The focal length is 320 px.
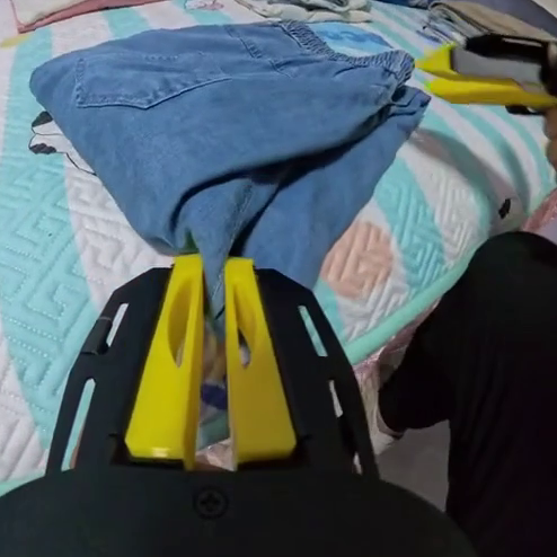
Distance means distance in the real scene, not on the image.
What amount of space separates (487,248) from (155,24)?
71.7cm

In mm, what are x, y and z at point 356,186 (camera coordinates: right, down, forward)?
(86, -97, 330)

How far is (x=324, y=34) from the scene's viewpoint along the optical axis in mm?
591

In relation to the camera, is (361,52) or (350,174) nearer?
(350,174)

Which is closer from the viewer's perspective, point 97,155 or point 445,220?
point 97,155

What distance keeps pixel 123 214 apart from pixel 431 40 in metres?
1.103

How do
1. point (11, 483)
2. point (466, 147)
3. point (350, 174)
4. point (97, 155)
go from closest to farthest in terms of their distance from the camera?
point (11, 483) < point (97, 155) < point (350, 174) < point (466, 147)

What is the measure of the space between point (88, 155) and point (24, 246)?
4.31 inches

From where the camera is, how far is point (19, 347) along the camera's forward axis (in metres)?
0.188

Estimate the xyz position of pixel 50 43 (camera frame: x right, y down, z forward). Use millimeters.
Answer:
(-417, -452, 393)

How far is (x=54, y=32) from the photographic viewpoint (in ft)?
1.357

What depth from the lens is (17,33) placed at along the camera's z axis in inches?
15.48

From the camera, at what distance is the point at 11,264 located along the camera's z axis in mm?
205

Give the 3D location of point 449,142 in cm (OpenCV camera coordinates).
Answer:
(27.8, -20.6, 44.3)

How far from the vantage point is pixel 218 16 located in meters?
0.534

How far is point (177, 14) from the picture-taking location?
516 millimetres

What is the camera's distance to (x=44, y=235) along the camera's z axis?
223mm

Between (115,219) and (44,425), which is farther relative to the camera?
(115,219)

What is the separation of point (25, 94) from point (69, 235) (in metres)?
0.311

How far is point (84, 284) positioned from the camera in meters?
0.219

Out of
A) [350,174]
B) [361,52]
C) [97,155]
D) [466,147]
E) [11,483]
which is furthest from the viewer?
[361,52]

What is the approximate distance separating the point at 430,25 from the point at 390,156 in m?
0.914

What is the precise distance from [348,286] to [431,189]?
191 mm
